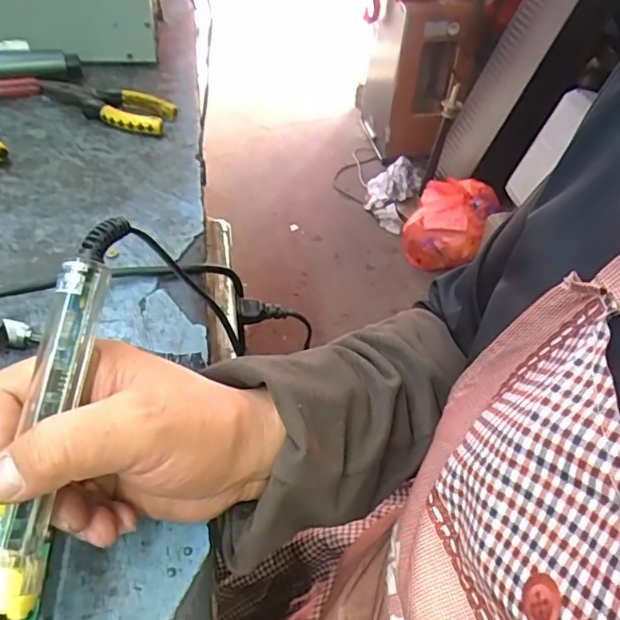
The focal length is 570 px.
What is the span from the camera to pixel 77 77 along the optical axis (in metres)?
0.671

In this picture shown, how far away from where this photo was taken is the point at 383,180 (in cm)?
200.0

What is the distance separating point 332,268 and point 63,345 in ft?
4.917

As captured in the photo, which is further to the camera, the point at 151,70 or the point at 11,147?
the point at 151,70

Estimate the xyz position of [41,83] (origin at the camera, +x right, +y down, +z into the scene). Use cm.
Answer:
(-30.7, -26.0, 65.4)

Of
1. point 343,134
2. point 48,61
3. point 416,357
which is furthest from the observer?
point 343,134

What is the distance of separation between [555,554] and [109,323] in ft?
1.013

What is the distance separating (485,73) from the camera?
5.840 feet

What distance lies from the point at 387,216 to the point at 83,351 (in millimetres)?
1702

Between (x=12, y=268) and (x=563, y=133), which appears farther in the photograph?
(x=563, y=133)

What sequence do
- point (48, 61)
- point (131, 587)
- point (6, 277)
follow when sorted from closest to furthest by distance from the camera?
1. point (131, 587)
2. point (6, 277)
3. point (48, 61)

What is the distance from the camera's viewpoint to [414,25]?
1934mm

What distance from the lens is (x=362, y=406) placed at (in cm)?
32.3

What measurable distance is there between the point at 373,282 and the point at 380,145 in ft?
2.362

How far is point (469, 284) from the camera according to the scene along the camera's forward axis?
0.399 m

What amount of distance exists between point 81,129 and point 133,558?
455 mm

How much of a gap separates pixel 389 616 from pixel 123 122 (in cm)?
51.2

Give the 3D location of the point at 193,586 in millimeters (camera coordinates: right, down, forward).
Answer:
(-57, 135, 279)

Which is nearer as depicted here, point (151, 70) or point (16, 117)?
point (16, 117)

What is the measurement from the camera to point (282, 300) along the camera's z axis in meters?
1.562

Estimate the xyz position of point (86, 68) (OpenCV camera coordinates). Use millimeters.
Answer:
(-282, -305, 720)

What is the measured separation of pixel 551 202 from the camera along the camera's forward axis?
29.1 cm

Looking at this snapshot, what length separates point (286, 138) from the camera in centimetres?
242.2
